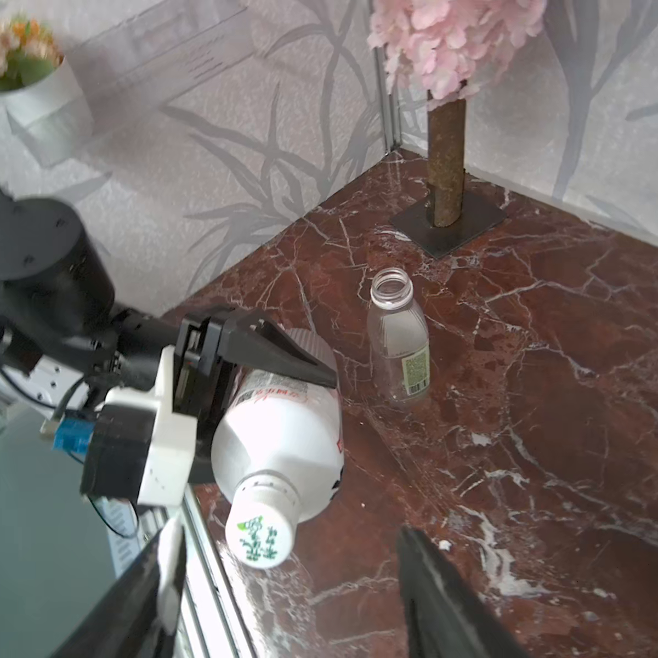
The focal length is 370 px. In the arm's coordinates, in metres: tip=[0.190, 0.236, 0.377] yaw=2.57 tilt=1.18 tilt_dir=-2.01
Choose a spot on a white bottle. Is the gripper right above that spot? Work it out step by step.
White bottle: pixel (278, 435)
Going straight down, the gripper lands at: (406, 634)
Error right in the image ≈ -0.026 m
Error up in the image ≈ 0.061 m
Image right, in the arm's axes = (cos(yaw), sin(yaw)) = (cos(2.57), sin(2.57)) = (-0.841, 0.541)
Image up, in the arm's axes = (-sin(yaw), cos(yaw)) = (-0.541, -0.841)
Move = error right · image right + error up · image up = -0.026 · (-0.841, 0.541) + 0.061 · (-0.541, -0.841) = (-0.011, -0.065) m
Target = tip + move = (0.190, 0.236) + (-0.011, -0.065) = (0.179, 0.171) m
Distance to move = √((-0.011)² + (-0.065)²) = 0.066 m
Lined up (within 0.02 m)? 0.066 ≥ 0.02, so no
